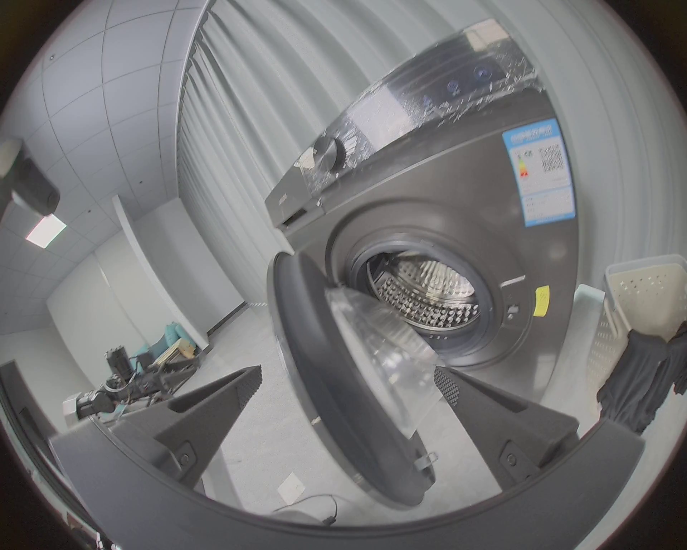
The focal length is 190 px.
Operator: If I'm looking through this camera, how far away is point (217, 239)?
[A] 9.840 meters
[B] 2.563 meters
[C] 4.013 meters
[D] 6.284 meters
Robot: B
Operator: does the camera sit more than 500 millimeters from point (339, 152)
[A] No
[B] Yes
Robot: A
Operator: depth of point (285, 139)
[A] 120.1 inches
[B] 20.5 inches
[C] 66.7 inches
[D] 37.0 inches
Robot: D
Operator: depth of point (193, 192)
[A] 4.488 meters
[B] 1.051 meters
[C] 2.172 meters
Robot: C
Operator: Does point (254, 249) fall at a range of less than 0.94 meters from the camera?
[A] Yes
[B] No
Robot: B
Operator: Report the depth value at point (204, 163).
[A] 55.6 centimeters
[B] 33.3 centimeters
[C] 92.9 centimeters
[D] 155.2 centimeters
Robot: D
